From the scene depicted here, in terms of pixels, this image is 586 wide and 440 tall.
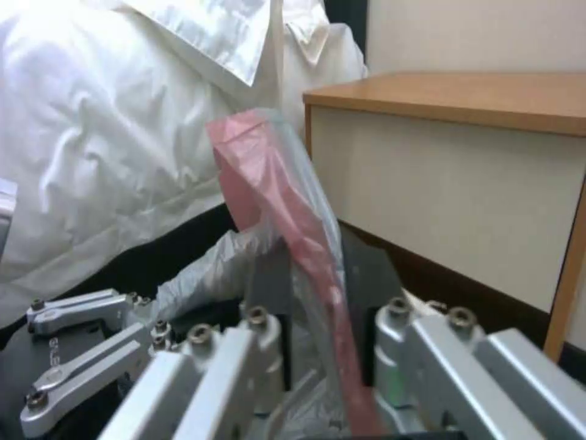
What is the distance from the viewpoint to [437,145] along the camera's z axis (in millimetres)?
370

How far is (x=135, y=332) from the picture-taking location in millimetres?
140

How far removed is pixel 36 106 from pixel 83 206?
9.4 cm

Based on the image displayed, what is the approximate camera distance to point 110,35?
36.7 cm

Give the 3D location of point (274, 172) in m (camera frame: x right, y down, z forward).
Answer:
(-0.008, -0.016, 0.129)

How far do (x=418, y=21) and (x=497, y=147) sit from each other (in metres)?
0.437

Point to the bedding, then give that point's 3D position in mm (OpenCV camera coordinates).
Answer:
(109, 123), at (-228, -91, 366)

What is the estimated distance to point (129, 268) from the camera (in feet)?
1.428

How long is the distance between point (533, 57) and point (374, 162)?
0.358 meters

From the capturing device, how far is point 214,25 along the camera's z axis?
1.147 feet

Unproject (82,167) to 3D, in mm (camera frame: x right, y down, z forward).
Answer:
(-255, -49, 356)

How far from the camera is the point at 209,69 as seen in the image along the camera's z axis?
394 millimetres

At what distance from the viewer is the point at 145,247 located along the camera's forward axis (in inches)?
17.26

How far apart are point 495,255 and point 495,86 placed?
0.198m

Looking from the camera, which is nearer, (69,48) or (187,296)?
(187,296)

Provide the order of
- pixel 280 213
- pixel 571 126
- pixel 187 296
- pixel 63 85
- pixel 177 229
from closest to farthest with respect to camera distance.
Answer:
pixel 280 213 → pixel 187 296 → pixel 571 126 → pixel 63 85 → pixel 177 229

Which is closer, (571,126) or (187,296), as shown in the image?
(187,296)

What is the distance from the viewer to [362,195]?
48.0 centimetres
